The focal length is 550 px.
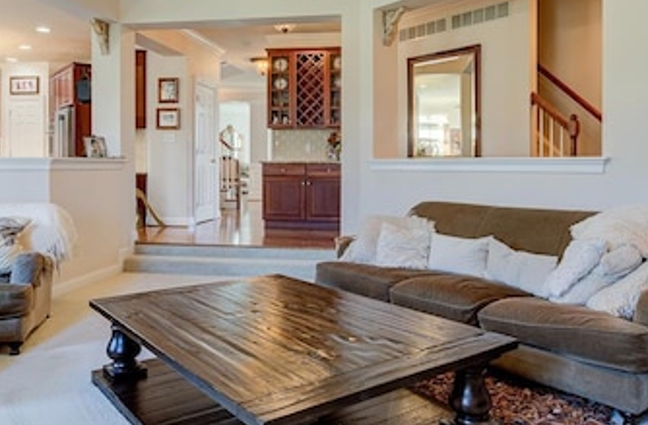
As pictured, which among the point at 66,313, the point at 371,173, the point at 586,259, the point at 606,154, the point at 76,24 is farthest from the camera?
the point at 76,24

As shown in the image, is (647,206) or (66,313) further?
(66,313)

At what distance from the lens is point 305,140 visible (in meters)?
8.10

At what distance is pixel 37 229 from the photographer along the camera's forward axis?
4.10m

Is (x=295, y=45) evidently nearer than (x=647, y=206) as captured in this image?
No

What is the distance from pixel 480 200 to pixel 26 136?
27.2 ft

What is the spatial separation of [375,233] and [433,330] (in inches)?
74.2

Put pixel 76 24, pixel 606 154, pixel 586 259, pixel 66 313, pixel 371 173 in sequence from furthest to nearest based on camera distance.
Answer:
pixel 76 24, pixel 371 173, pixel 66 313, pixel 606 154, pixel 586 259

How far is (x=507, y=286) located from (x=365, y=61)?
2833 millimetres

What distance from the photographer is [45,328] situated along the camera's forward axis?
3.94 metres

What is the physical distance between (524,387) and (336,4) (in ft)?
13.2

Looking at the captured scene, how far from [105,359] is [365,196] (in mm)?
2919

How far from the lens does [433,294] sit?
329 centimetres

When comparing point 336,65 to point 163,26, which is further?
point 336,65

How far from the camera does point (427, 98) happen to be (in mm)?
6701

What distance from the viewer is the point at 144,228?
762 cm

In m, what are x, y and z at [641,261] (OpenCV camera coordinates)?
(1.65, 0.24, 2.92)

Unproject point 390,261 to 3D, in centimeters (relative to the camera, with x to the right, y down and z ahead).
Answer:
(48, 34, 404)

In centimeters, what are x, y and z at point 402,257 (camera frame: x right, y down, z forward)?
(56, 31, 402)

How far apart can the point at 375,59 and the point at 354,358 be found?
12.6 ft

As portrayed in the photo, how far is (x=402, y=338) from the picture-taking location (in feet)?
7.57

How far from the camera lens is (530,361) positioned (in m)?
2.85

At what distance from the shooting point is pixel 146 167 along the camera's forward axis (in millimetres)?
8021
